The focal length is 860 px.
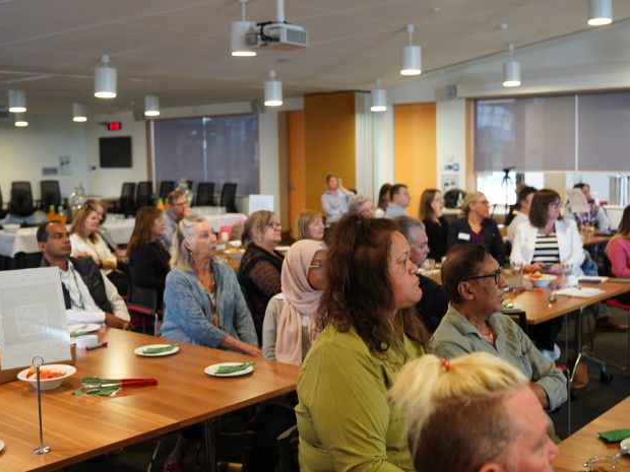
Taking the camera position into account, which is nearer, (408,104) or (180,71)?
(180,71)

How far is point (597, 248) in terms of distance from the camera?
1026 cm

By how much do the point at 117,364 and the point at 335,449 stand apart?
6.23ft

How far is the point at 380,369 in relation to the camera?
2.22m

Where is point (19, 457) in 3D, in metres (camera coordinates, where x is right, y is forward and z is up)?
(-0.88, 2.61, -0.66)

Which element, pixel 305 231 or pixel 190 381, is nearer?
pixel 190 381

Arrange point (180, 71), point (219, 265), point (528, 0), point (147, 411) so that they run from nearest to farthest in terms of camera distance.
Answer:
point (147, 411)
point (219, 265)
point (528, 0)
point (180, 71)

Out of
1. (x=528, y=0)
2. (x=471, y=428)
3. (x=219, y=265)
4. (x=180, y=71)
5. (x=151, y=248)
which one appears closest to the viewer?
(x=471, y=428)

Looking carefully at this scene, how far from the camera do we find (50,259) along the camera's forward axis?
5.11 meters

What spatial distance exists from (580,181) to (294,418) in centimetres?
978

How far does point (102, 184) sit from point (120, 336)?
1754 cm

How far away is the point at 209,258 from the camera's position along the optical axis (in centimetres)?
473

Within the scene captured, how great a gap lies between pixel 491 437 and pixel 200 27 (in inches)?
281

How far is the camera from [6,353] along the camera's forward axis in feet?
10.1

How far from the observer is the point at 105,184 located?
21225 millimetres

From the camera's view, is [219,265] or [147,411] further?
[219,265]

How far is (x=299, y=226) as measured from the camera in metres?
5.52

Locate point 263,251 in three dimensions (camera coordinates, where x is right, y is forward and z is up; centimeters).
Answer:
(-31, 518, -9)

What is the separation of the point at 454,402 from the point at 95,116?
2028cm

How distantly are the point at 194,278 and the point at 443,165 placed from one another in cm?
934

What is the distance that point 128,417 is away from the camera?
296cm

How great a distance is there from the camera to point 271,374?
137 inches

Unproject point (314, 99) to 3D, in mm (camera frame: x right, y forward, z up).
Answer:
(-5, 14660, 2318)
